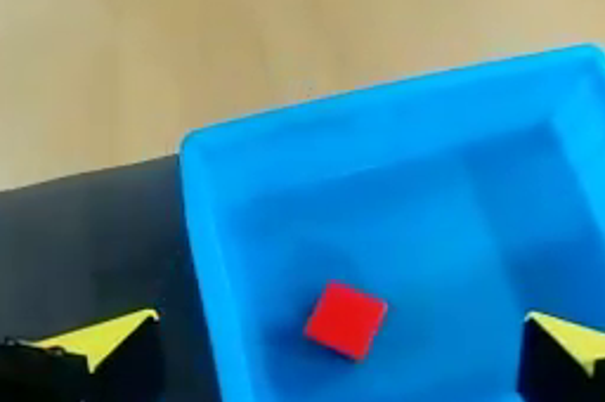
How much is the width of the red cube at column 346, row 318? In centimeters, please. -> 3.0cm
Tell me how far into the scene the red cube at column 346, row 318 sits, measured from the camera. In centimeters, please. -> 21.7cm
